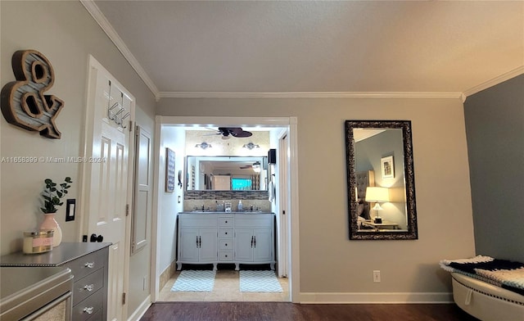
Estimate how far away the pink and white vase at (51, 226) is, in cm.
127.8
